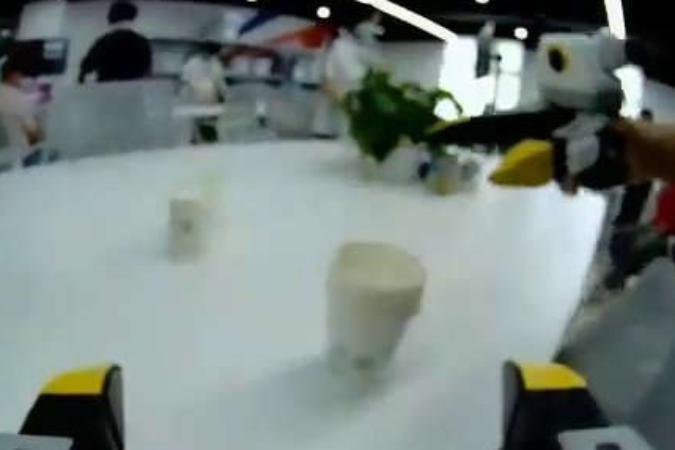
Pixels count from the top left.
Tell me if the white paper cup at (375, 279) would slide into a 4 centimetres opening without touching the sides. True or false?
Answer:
False.
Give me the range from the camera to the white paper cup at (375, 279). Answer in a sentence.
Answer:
It's about 22.7 centimetres away.
